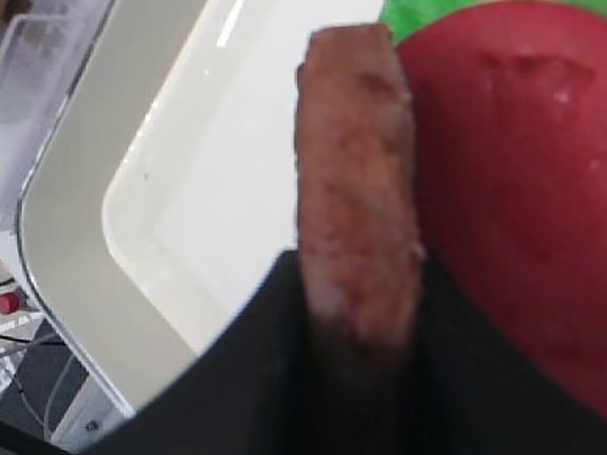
Q: What distance is pixel (179, 290) from the camera at? (in centimetres) No need to be exact.
A: ~25 centimeters
Q: Can you see the brown meat patty? Answer yes or no.
A: yes
Q: Find a red tomato slice. Give the pixel, then the depth in centimetres.
A: (587, 216), 14 centimeters
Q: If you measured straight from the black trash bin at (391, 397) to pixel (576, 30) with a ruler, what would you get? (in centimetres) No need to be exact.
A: I don't see the black trash bin anywhere in the frame.
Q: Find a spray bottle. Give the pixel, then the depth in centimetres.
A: I don't see the spray bottle anywhere in the frame.
